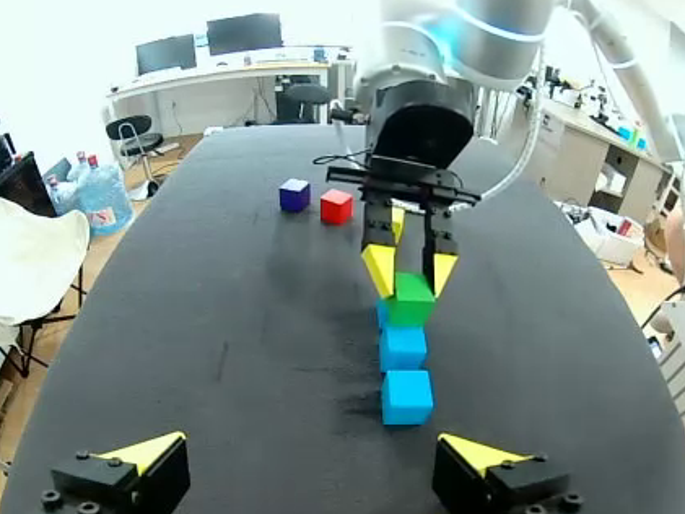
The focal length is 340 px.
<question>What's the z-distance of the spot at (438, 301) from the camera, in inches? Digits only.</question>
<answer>13.0</answer>
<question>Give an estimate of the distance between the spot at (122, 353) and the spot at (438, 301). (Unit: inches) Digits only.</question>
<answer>12.1</answer>
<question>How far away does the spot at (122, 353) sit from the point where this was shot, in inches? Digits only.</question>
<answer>10.1</answer>
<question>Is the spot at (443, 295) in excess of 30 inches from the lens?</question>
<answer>No</answer>
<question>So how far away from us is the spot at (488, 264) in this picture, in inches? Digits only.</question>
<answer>15.1</answer>
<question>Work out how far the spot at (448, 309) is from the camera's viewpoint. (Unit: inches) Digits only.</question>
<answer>12.7</answer>
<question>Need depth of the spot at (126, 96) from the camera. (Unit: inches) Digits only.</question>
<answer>83.3</answer>
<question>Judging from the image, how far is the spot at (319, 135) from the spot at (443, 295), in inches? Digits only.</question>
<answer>19.1</answer>
